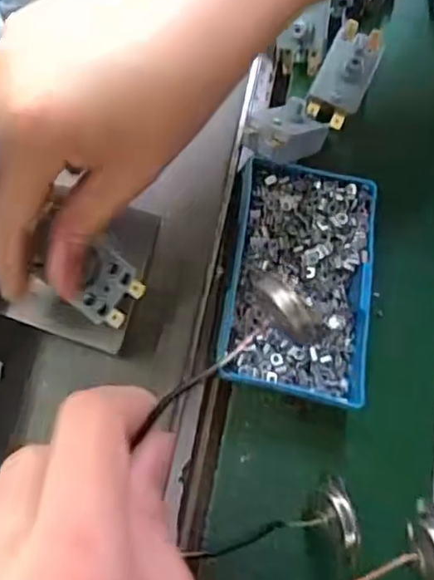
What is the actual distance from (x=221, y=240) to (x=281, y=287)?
40 millimetres

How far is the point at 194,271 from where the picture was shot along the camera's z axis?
0.301 m

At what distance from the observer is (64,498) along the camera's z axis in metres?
0.139

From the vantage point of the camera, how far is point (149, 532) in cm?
16.9

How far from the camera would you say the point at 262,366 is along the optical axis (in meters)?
0.308

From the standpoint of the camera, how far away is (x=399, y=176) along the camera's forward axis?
35.6cm

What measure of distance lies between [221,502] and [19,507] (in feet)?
0.533

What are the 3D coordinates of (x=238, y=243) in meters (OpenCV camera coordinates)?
(0.010, -0.027, 0.311)

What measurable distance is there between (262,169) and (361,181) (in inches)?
2.03

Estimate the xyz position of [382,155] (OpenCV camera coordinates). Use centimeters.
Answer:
(9.7, -8.3, 35.4)

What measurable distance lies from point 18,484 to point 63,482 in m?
0.023

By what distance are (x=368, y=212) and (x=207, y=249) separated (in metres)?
0.087

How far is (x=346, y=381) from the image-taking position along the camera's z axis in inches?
12.31

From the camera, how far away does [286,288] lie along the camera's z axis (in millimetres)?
317

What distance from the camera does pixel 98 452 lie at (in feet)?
0.503

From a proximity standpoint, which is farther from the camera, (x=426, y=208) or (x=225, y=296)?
(x=426, y=208)

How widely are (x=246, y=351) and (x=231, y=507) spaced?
0.227 feet

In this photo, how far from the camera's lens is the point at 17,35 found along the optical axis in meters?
0.171

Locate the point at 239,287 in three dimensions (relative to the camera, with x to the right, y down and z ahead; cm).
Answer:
(1.0, -0.5, 31.2)
